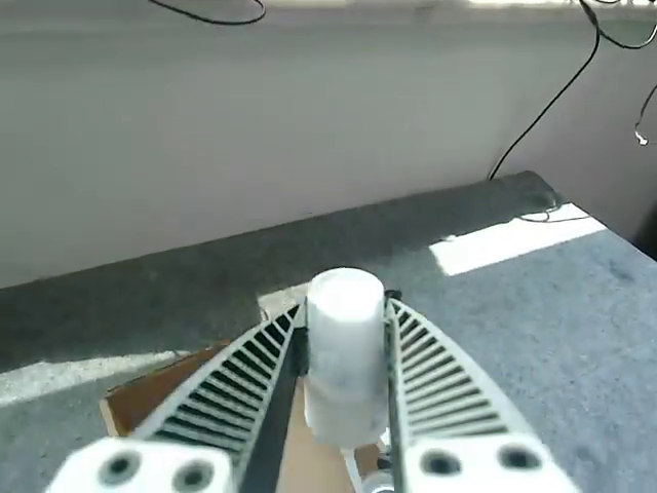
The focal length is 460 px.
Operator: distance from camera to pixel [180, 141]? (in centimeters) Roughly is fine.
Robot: 43 cm.
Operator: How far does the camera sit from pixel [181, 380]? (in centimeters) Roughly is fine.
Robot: 36 cm.
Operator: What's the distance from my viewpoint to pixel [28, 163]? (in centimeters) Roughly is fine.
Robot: 38 cm.
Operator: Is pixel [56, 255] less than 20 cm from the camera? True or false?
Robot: False.
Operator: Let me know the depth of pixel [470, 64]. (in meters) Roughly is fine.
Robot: 0.55 m.
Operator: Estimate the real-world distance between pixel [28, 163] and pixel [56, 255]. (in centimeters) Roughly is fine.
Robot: 10 cm.
